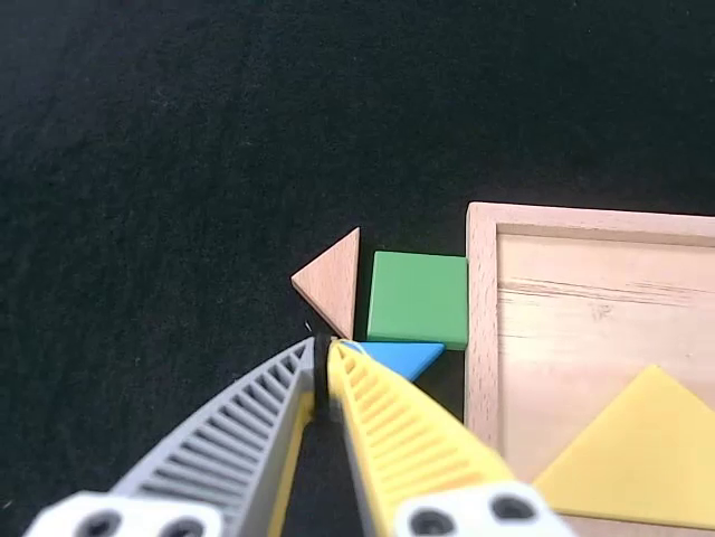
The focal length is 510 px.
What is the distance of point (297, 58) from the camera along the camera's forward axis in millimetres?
259

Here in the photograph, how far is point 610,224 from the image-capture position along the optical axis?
201 mm

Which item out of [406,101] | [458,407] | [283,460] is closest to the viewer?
[283,460]

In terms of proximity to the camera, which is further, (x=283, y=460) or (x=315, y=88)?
(x=315, y=88)

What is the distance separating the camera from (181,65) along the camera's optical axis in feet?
0.86

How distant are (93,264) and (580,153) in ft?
0.69

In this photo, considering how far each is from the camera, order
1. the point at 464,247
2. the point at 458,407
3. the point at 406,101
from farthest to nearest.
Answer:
the point at 406,101, the point at 464,247, the point at 458,407

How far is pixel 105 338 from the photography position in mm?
188

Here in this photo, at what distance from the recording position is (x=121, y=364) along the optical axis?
0.18 m

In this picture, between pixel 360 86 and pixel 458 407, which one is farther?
pixel 360 86

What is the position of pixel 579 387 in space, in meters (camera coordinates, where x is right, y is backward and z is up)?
(0.079, -0.173, -0.042)

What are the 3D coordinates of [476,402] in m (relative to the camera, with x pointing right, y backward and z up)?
(0.044, -0.169, -0.046)

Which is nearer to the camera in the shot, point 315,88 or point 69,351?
point 69,351

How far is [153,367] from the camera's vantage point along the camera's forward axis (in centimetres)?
18.1

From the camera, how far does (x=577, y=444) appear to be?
163mm

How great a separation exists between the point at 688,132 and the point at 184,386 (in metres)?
0.24

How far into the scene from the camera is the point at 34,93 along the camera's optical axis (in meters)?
0.26

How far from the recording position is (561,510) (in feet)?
0.50

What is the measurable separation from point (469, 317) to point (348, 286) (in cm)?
4.6

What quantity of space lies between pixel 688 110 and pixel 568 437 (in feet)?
0.54

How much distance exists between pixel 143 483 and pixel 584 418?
0.465 ft

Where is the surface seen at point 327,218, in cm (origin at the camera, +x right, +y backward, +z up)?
(-0.7, -21.1, 1.8)

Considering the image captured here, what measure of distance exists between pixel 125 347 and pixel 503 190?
0.530 feet
